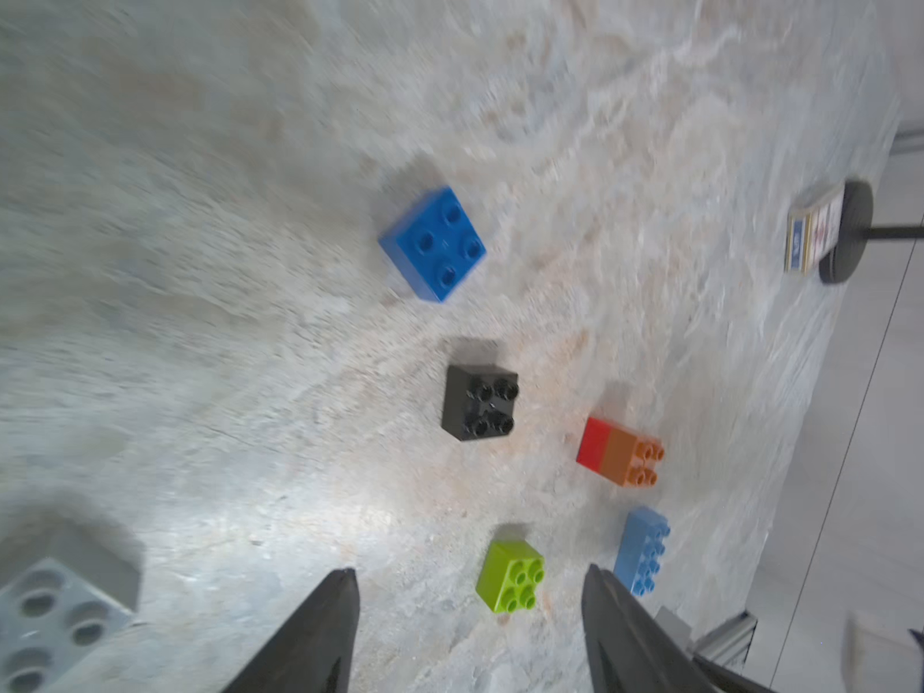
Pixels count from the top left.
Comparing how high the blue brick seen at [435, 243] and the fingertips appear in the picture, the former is higher.
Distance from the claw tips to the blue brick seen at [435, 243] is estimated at 11.1 centimetres.
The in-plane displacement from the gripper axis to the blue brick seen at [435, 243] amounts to 1.5 centimetres to the left and 5.9 centimetres up.
